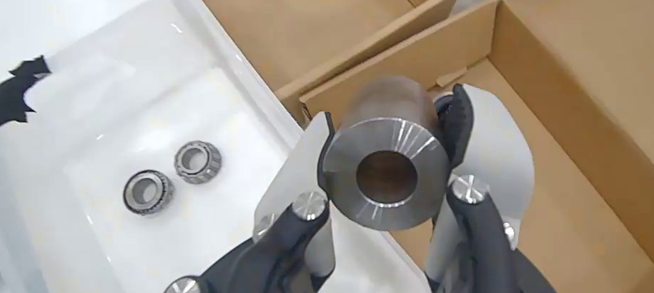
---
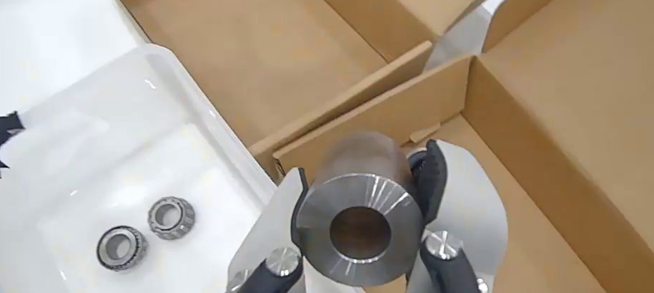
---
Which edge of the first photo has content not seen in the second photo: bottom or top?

Bottom

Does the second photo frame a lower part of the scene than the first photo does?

No

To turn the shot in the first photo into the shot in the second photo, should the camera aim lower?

No

